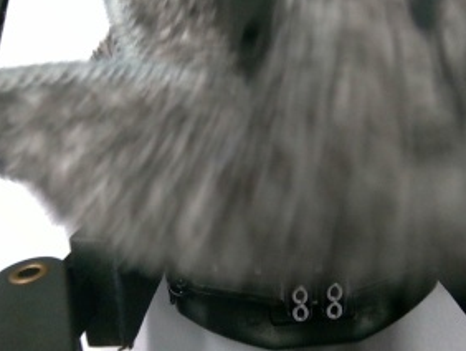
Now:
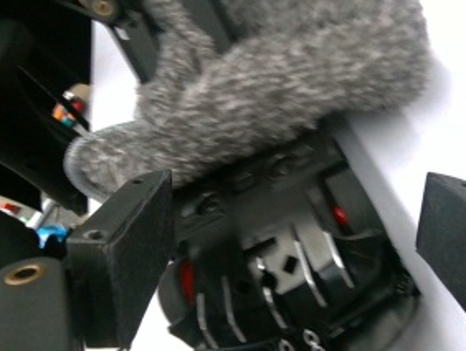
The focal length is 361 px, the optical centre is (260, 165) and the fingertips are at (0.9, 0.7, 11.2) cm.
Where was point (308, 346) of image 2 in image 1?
[326, 300]
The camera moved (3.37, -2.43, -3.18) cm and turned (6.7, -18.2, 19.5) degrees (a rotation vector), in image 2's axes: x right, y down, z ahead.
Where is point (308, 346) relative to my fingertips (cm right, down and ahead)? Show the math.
In image 1: (326, 300)
Lens distortion: small
With the camera's turn undone = (326, 300) rotated by (-6.7, 18.2, -19.5) degrees = (523, 316)
Shift in x = 523 - 308 = 215 px
Pixels from centre = 523 - 260 = 263 px
Depth = (focal length * move right - pixels from centre * move ahead) / shift = (361 * 3.37 - 263 * (-3.18)) / 215 = (1216.57 - (-836.34)) / 215 = 2052.91 / 215 = 9.5 cm
Right of the camera = (x - centre x) * depth / focal length = (308 - 260) * 9.5 / 361 = 1.3 cm
Down from the camera = (y - centre y) * depth / focal length = (346 - 165) * 9.5 / 361 = 4.8 cm
From the fingertips = (right, down, depth) - fingertips = (1.3, 4.8, 9.5) - (0.9, 0.7, 11.2) = (0.4, 4.1, -1.7) cm
Would closing now pinch that exact spot? no
